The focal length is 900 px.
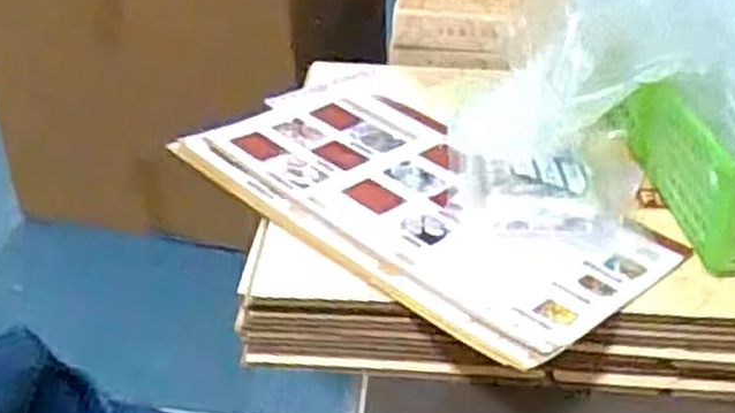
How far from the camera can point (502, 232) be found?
0.690 meters

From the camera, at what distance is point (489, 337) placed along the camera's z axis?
59.1 centimetres

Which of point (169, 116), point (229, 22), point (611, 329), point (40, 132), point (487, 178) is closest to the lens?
point (611, 329)

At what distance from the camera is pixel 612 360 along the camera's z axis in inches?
25.54

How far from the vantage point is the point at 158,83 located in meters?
1.356

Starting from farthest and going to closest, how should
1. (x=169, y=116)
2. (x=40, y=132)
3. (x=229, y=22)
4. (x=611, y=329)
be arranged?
(x=40, y=132) > (x=169, y=116) > (x=229, y=22) > (x=611, y=329)

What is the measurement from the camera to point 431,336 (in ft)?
2.123

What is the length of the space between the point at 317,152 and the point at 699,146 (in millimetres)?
323

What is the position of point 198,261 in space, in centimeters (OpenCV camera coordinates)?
(-26.3, 8.7, 143.5)

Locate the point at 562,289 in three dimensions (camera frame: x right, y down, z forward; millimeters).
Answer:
(142, 60, 642)

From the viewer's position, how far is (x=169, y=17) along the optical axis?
127.7cm

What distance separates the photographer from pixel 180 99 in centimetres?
135.3

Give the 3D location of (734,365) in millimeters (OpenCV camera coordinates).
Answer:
(270, 117, 644)

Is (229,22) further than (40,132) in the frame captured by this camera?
No

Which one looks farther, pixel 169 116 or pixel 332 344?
pixel 169 116

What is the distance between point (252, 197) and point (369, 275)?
0.402ft

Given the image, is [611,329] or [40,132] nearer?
[611,329]

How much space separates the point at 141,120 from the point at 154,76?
0.097m

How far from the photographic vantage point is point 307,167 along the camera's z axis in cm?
77.3

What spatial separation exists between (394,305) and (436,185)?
151 mm

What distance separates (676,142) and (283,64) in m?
0.651

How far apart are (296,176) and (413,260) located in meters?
0.144

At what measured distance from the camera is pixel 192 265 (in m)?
1.443
